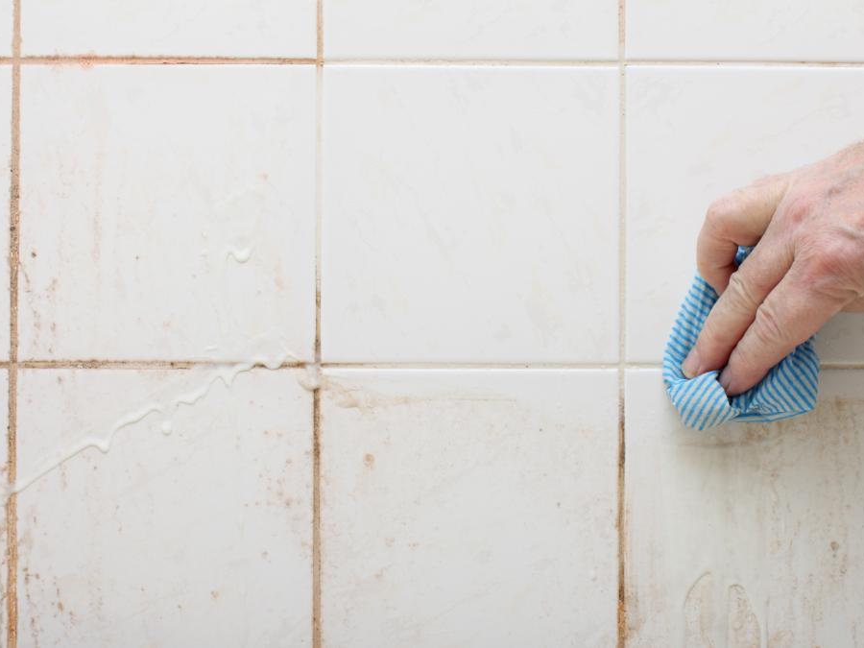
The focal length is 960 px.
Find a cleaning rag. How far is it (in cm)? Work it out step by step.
Position in the image: (707, 389)
Endpoints: (667, 340), (810, 409)
Size in pixels = sqrt((810 - 667)^2 + (409 - 340)^2) = 159 px
Real size: about 7.6 cm
Distance = focal length * real size / size in pixels = 960 * 7.6 / 159 = 45.9 cm
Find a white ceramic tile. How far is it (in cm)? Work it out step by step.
Position in the image: (732, 155)
Endpoints: (627, 353), (841, 69)
Size in pixels = sqrt((841 - 627)^2 + (353 - 69)^2) = 356 px
Real size: about 17.9 cm
Distance = focal length * real size / size in pixels = 960 * 17.9 / 356 = 48.3 cm
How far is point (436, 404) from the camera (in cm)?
48.7
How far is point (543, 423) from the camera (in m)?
0.49
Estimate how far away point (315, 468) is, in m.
0.49
